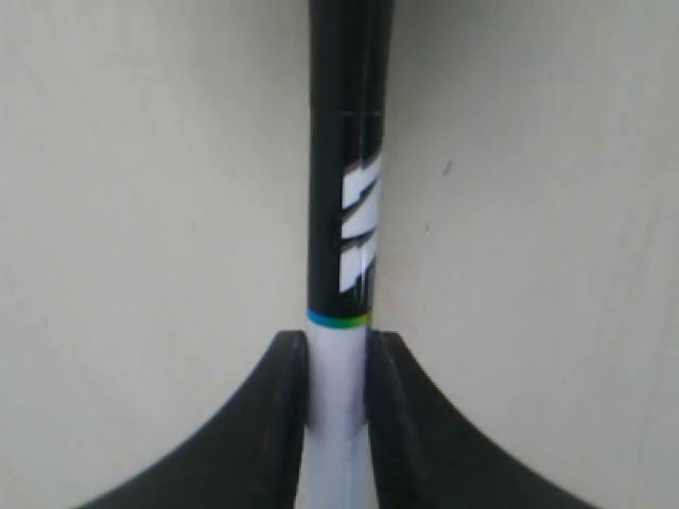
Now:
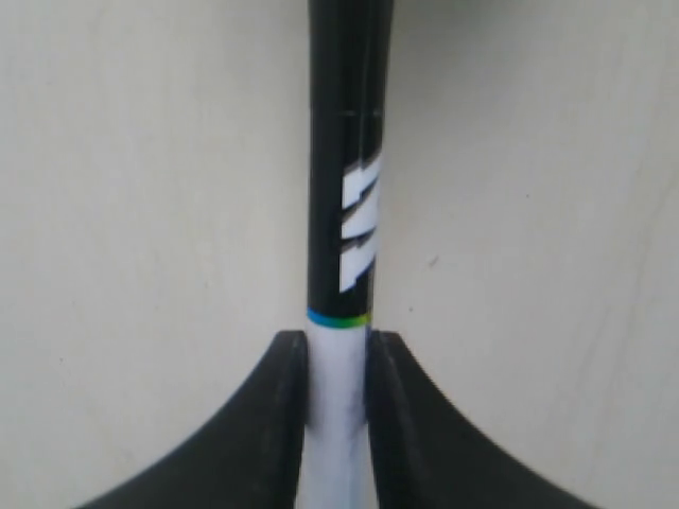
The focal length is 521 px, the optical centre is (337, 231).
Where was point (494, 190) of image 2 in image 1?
[517, 65]
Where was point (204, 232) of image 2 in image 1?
[185, 160]
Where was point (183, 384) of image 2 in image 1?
[182, 344]
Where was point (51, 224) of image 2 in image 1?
[17, 168]
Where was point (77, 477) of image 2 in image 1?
[83, 461]
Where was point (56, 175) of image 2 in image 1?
[15, 109]
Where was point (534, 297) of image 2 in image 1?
[573, 197]
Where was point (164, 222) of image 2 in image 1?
[139, 152]
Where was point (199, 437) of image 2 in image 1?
on the gripper
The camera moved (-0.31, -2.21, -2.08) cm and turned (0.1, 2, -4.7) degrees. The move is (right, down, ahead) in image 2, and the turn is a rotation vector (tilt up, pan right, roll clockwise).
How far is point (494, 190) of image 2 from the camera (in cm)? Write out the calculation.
Same point in image 1: (517, 65)
Lens distortion: small
Without the rotation = (517, 65) rotated by (-0.1, -2, 4.7) degrees = (510, 82)
Disparity in y = 82 - 190 = -108 px
Pixels from centre = 82 - 231 = -149 px
Depth = (focal length × move down - pixels from centre × move ahead) / disparity = (521 × (-2.21) - (-149) × (-2.08)) / (-108) = (-1151.41 - 309.92) / (-108) = -1461.33 / (-108) = 13.5 cm
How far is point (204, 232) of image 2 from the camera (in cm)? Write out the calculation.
Same point in image 1: (185, 160)
Lens distortion: small
Without the rotation = (185, 160) rotated by (-0.1, -2, 4.7) degrees = (172, 147)
Disparity in y = 147 - 232 = -85 px
Pixels from centre = 147 - 231 = -84 px
Depth = (focal length × move down - pixels from centre × move ahead) / disparity = (521 × (-2.21) - (-84) × (-2.08)) / (-85) = (-1151.41 - 174.72) / (-85) = -1326.13 / (-85) = 15.6 cm
